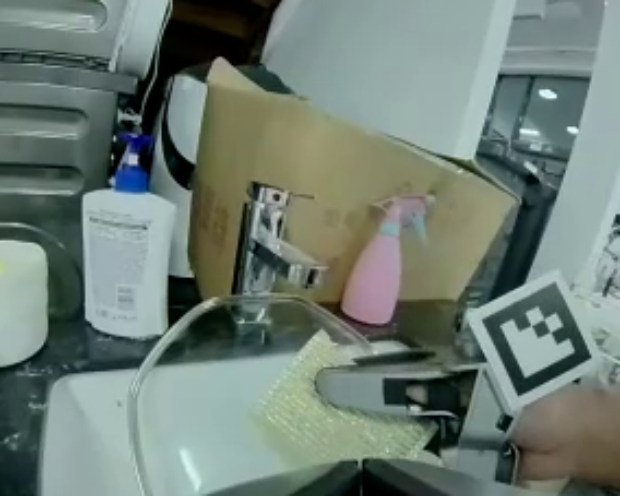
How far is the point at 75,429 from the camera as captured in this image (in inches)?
9.18

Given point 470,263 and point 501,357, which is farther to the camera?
point 470,263

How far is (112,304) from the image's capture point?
0.312 m

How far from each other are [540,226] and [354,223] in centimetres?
149.7

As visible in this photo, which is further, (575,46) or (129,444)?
(575,46)

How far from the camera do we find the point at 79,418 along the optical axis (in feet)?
0.813

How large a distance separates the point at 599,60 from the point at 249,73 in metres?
1.588

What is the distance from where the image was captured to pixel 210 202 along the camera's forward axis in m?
0.649

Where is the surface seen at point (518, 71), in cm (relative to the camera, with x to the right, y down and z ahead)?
(330.6, -306.1, 461.2)

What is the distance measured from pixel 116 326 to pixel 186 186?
1002mm

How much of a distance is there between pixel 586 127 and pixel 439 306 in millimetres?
1339

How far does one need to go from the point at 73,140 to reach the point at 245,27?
191.6 cm

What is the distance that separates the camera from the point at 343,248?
0.509 metres

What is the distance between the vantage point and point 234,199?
0.545 metres

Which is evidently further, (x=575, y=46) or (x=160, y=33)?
(x=575, y=46)

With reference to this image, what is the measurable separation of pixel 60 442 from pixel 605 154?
185.6 cm

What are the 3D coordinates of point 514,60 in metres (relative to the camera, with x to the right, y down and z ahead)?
(3.248, -3.263, 4.628)

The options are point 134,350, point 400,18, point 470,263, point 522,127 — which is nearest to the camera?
point 134,350

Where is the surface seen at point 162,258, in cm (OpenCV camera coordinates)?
(-14.9, 0.8, 32.6)

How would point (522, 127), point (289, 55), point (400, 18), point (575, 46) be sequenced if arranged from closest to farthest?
1. point (400, 18)
2. point (289, 55)
3. point (575, 46)
4. point (522, 127)

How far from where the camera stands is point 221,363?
34.0 centimetres

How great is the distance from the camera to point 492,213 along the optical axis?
2.094ft

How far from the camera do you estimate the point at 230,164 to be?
1.885ft
